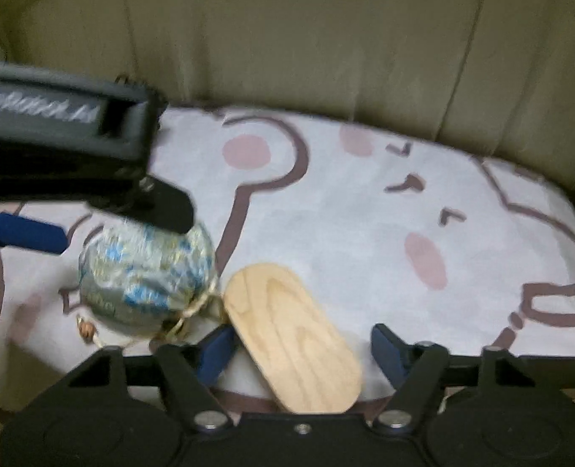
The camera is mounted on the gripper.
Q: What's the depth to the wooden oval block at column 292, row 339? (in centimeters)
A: 14.6 cm
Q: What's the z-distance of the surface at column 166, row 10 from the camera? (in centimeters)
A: 24.9 cm
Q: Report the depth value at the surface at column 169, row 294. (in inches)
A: 6.0 in
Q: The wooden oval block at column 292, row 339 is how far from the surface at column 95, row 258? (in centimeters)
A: 12.6 cm
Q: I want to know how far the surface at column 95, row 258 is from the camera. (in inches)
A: 6.5 in
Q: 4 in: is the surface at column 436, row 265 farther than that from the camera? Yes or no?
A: yes
